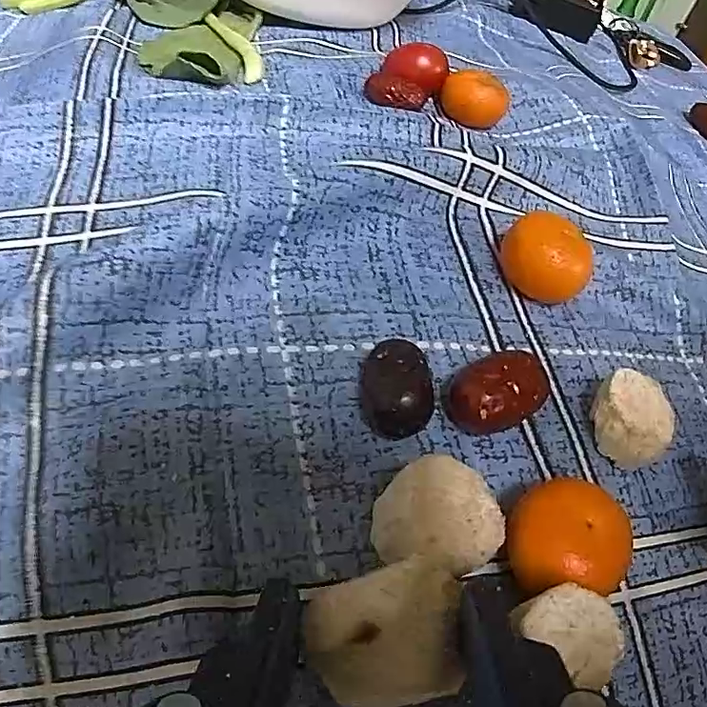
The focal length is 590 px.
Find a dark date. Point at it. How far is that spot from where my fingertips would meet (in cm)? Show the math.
Where the fingertips would meet: pixel (378, 594), depth ≈ 13.1 cm
Dark date: pixel (394, 385), depth ≈ 15.1 cm
Ahead = object depth - fingertip depth = 15.1 - 13.1 = 2.0 cm
Right of the fingertips ≈ 0.4 cm
Down from the fingertips ≈ -4.9 cm
Distance = sqrt(ahead^2 + right^2 + down^2) = sqrt(2.0^2 + 0.4^2 + (-4.9)^2) = 5.3 cm
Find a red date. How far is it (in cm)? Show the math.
Pixel: (498, 393)
Edge pixels: (482, 358), (510, 428)
Apparent span = sqrt((510 - 482)^2 + (428 - 358)^2) = 75 px
True span ≈ 2.1 cm
Distance = focal length * true span / apparent span = 590 * 2.1 / 75 = 16.5 cm
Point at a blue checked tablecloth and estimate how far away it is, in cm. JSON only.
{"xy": [154, 333], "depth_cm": 15.5}
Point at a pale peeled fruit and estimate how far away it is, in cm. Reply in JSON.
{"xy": [383, 644], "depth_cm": 10.6}
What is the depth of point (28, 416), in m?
0.133
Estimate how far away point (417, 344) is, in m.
0.176
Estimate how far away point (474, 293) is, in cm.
19.4
